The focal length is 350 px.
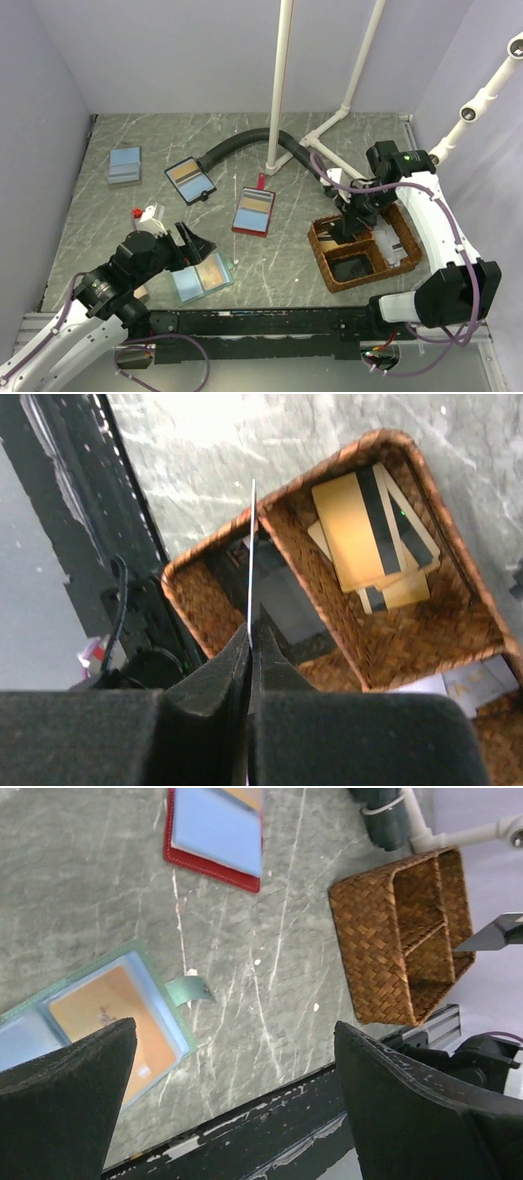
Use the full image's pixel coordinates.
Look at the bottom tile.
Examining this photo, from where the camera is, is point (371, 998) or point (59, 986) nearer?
point (59, 986)

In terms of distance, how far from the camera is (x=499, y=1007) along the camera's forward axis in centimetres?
71.6

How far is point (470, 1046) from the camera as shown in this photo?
0.471 meters

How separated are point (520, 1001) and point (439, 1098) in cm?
77.0

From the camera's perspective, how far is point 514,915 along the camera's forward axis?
0.370 meters

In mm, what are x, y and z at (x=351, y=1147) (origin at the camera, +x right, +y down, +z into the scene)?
(118, 214, 463)

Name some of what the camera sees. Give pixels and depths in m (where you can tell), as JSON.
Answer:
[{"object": "holder", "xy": [50, 1033], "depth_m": 0.221}, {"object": "orange card", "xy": [111, 1013]}]

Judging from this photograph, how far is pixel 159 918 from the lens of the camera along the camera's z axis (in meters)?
0.280

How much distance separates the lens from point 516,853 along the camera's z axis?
2.168ft

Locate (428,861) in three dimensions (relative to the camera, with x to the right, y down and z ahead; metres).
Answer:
(0.227, -0.167, 0.487)

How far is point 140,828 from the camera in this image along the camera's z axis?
0.269m

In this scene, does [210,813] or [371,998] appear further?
[371,998]

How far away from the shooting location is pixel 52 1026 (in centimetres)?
22.2

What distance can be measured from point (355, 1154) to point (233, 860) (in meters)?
0.398

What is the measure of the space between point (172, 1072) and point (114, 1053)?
0.170 metres

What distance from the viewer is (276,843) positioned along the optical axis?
1.233 feet

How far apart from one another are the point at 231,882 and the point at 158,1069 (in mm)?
178

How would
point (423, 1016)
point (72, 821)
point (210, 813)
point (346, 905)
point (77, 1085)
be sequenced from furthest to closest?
point (423, 1016), point (346, 905), point (210, 813), point (72, 821), point (77, 1085)
